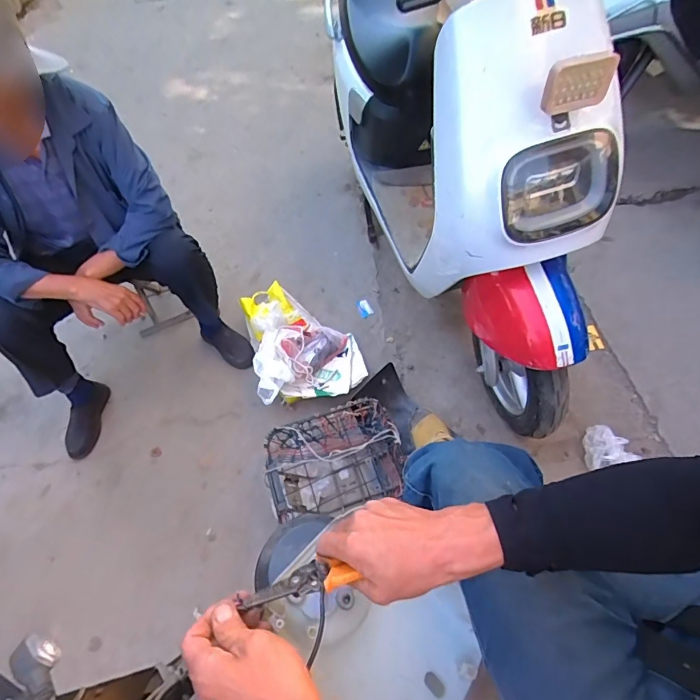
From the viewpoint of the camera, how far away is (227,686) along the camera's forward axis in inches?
13.32

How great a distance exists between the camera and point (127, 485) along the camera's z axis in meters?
1.210

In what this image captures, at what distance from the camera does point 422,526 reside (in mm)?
407

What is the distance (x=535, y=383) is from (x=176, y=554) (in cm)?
95.7

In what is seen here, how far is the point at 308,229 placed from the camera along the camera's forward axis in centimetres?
168.0

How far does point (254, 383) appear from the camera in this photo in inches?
52.75

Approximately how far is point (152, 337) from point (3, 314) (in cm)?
48.5

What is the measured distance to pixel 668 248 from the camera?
57.30 inches

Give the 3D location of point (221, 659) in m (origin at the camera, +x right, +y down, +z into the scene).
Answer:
(-0.105, 0.253, 0.356)

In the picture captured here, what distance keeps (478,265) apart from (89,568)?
1188 mm

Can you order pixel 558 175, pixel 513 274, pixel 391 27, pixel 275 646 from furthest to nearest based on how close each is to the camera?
pixel 391 27, pixel 513 274, pixel 558 175, pixel 275 646

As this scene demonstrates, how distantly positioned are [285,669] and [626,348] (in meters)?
1.292

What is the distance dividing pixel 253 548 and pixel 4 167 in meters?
1.026

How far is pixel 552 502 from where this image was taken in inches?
15.36

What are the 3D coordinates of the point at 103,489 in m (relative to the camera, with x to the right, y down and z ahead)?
(-0.689, 0.390, 1.215)

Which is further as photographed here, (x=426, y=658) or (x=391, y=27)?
(x=391, y=27)

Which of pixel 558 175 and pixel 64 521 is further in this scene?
pixel 64 521

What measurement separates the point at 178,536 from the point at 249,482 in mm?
217

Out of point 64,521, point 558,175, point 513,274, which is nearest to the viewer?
point 558,175

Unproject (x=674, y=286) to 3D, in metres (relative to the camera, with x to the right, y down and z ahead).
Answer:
(1.026, -0.200, 1.378)

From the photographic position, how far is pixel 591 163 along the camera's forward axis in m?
0.783

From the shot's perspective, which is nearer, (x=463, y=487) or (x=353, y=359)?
(x=463, y=487)

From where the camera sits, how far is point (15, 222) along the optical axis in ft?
3.322
